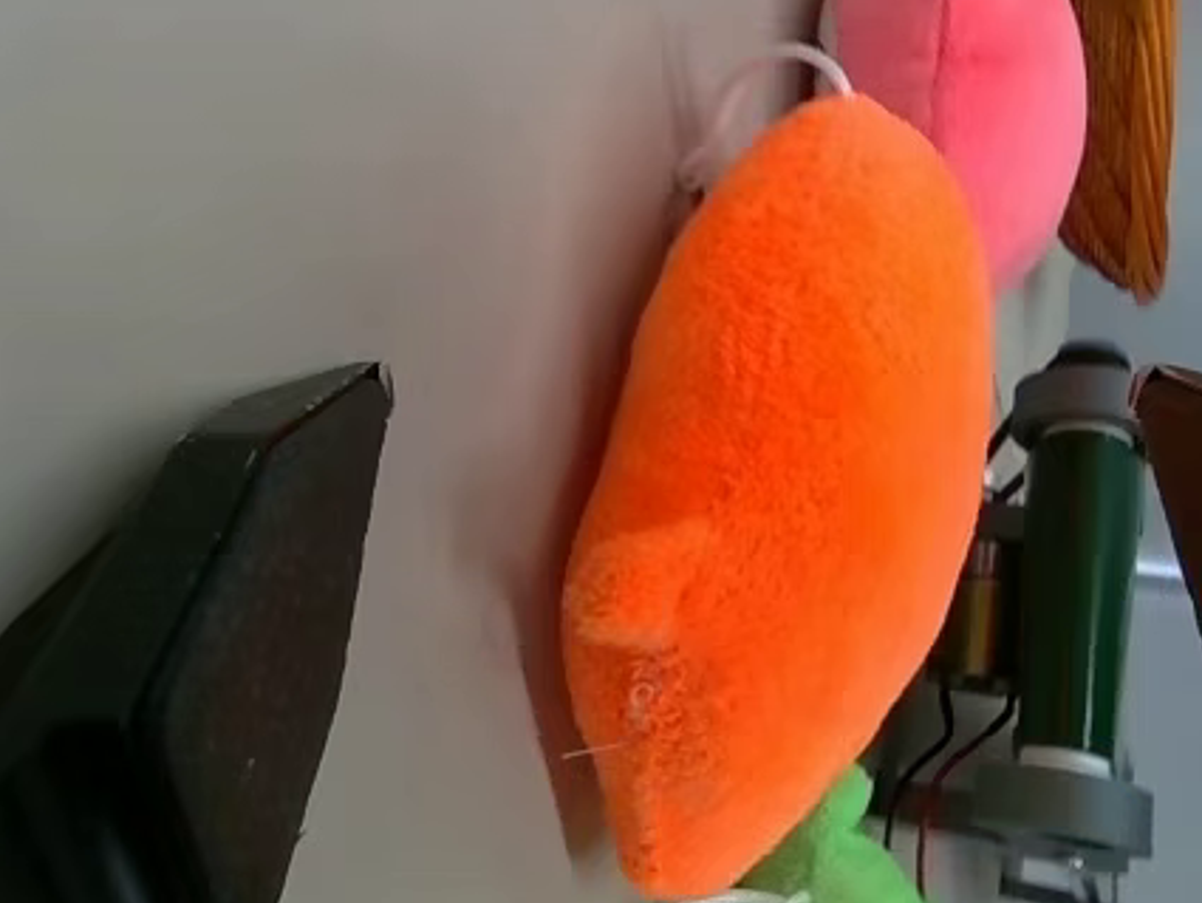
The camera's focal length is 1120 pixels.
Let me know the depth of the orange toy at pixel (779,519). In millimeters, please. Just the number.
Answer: 131
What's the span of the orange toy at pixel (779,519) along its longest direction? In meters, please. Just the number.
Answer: 0.106
